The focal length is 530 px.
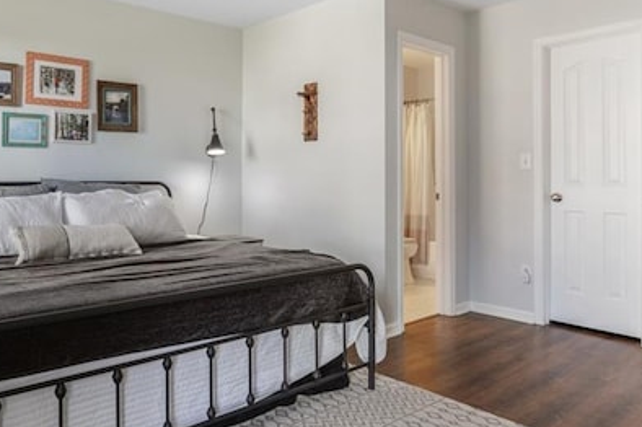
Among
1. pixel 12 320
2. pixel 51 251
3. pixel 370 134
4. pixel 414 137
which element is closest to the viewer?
pixel 12 320

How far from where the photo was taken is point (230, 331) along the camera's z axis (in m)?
2.20

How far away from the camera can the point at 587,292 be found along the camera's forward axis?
4.13 meters

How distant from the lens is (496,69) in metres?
4.38

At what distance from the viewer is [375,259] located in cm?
383

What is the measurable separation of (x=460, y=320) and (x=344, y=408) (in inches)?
76.7

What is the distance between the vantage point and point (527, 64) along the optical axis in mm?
4216

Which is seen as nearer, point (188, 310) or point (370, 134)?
point (188, 310)

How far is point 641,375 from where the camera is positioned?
3.25m

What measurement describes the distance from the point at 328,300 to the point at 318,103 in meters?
1.98

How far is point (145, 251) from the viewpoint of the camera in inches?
119

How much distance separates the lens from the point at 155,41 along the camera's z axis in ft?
13.6

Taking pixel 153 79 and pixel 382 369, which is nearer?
pixel 382 369

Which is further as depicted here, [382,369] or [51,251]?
[382,369]

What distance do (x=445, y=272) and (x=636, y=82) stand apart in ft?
6.24

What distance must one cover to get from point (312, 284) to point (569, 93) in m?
2.75

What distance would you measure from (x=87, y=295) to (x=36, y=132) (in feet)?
7.21

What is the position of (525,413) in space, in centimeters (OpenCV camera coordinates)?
(94, 92, 270)

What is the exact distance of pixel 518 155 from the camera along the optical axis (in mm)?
4304

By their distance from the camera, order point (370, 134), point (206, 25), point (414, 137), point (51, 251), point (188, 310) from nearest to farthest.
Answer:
point (188, 310)
point (51, 251)
point (370, 134)
point (206, 25)
point (414, 137)

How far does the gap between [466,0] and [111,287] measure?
3.50 m

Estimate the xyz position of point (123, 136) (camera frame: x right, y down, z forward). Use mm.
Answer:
(-1568, -610, 4001)

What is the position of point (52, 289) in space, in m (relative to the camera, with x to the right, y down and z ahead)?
(-1.01, 0.28, 1.92)
